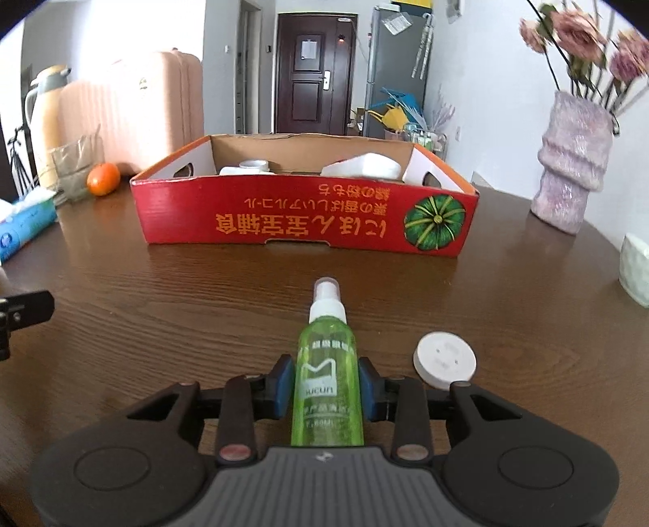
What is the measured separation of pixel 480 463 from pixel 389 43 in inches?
122.64

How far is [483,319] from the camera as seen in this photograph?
0.22 meters

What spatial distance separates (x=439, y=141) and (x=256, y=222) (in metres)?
1.84

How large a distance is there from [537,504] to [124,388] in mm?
198

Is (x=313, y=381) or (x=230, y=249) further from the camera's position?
(x=230, y=249)

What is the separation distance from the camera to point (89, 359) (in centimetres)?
15.9

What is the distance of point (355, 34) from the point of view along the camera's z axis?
3.13 m

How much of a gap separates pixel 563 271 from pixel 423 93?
2.82 m

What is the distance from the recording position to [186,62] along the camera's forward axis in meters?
0.37

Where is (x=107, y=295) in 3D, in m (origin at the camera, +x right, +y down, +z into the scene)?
(-0.187, 0.002, 0.210)

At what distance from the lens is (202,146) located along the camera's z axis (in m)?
0.38

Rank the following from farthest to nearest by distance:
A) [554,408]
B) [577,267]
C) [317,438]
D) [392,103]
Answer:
[392,103] → [577,267] → [554,408] → [317,438]

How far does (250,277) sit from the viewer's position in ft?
0.79

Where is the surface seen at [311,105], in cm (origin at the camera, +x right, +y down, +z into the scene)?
(-21.9, -285.4, 395.5)

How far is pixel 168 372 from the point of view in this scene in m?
0.16

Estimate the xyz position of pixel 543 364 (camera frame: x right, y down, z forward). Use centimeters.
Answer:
(16.5, 5.4, 18.0)

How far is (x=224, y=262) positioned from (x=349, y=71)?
182.36 inches

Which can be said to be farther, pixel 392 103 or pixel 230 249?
pixel 392 103

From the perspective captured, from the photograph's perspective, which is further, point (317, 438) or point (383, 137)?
point (383, 137)

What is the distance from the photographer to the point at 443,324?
0.21 metres

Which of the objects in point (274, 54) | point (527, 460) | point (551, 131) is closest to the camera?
point (527, 460)

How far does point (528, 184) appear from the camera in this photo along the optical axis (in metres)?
0.82

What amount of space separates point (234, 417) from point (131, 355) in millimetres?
145
